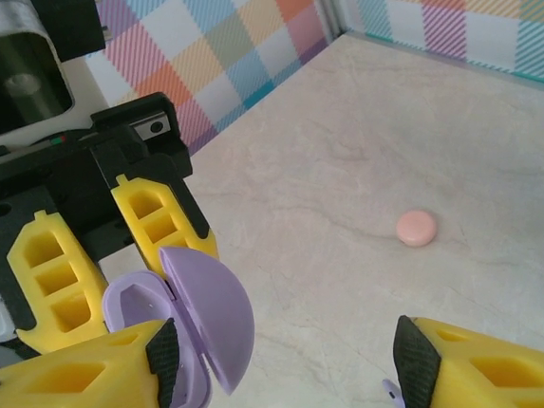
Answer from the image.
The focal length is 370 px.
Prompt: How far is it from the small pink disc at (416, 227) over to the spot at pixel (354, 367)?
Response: 18 cm

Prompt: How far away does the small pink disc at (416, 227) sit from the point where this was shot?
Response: 46 cm

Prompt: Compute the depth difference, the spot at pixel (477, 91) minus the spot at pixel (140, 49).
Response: -11 cm

